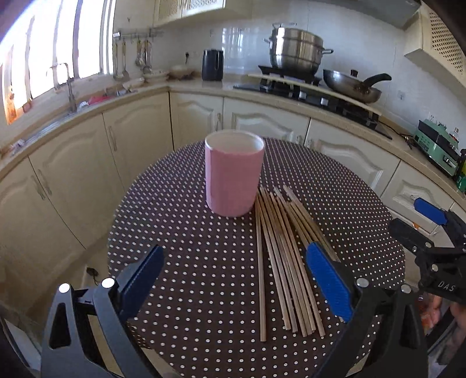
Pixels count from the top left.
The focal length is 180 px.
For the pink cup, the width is 7 centimetres.
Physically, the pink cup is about 12 centimetres in length.
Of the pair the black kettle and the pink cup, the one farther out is the black kettle.
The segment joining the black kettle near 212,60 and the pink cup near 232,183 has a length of 105 centimetres.
